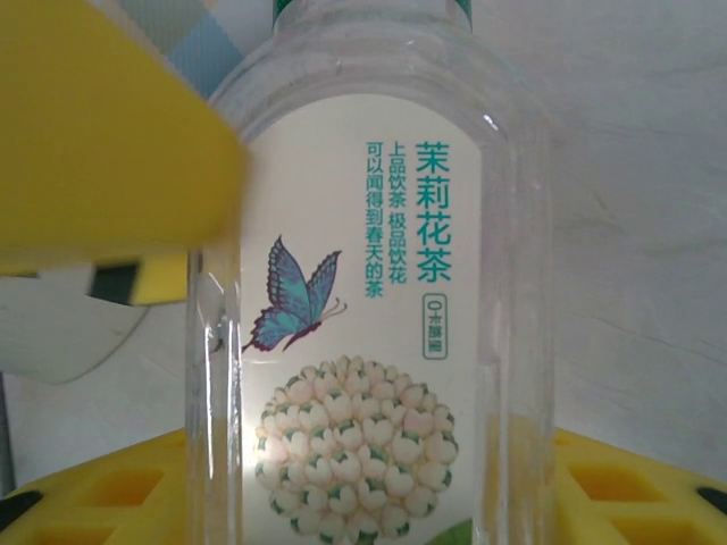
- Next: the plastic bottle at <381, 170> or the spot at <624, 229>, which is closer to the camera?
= plastic bottle at <381, 170>
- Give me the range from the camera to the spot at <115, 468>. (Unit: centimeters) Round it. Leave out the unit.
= 7
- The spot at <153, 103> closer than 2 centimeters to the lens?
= no
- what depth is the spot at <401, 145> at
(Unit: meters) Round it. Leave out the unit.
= 0.06
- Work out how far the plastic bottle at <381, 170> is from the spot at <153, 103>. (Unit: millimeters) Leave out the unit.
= 29
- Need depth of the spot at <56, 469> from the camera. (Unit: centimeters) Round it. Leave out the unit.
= 38
